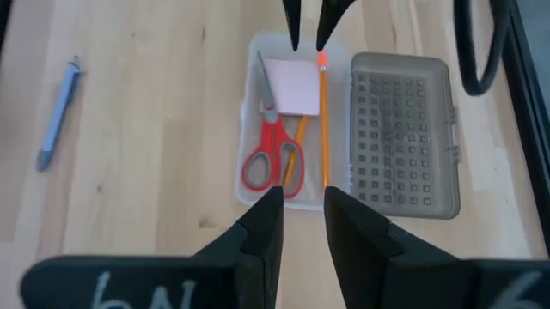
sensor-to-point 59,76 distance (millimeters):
336
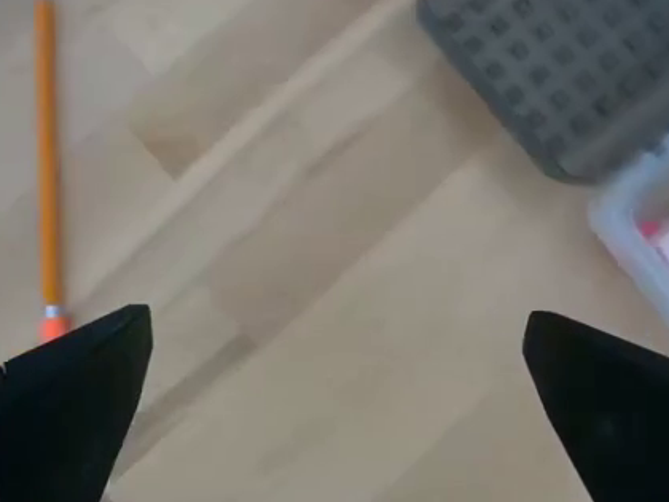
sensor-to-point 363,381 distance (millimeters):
267
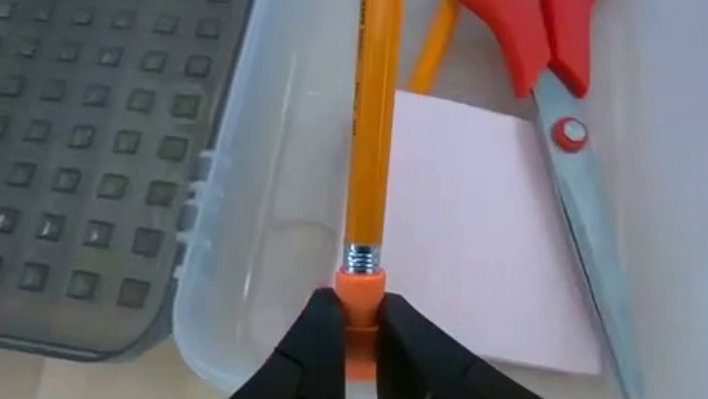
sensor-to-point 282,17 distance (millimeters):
185
